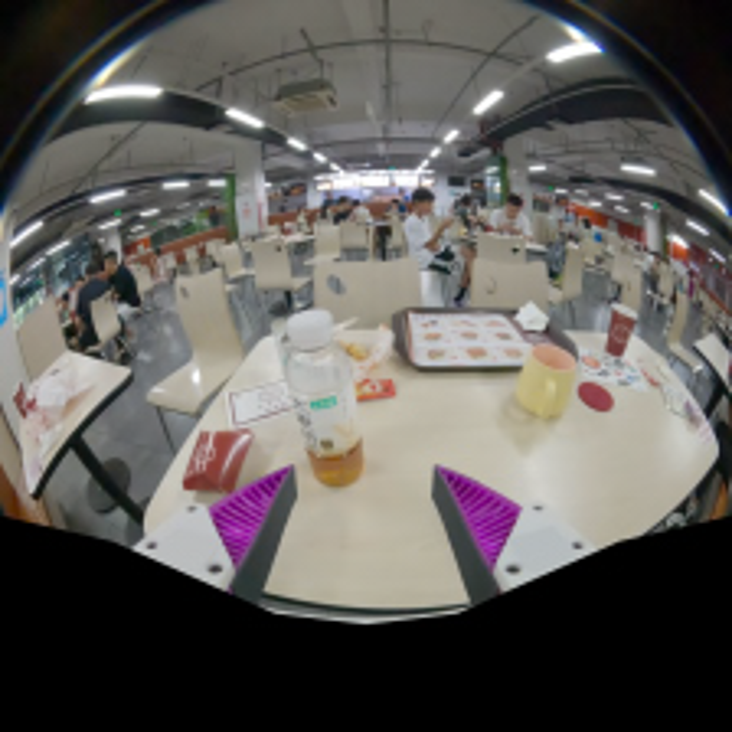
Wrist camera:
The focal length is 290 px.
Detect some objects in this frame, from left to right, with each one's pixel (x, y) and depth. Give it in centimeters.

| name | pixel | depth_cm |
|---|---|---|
| beige chair | [217, 351] | 126.5 |
| red food box | [217, 459] | 31.5 |
| beige chair | [272, 259] | 207.9 |
| clear plastic bottle | [318, 374] | 24.8 |
| beige chair | [325, 236] | 345.6 |
| beige chair | [354, 236] | 364.8 |
| red sauce packet | [367, 390] | 48.2 |
| beige chair | [370, 292] | 90.9 |
| food wrapper | [370, 357] | 51.6 |
| brown serving tray | [400, 321] | 67.3 |
| beige chair | [491, 246] | 172.1 |
| beige chair | [498, 285] | 86.0 |
| crumpled white napkin | [531, 318] | 66.0 |
| yellow mug | [544, 390] | 35.8 |
| beige chair | [570, 289] | 172.0 |
| dark red round coaster | [593, 393] | 42.0 |

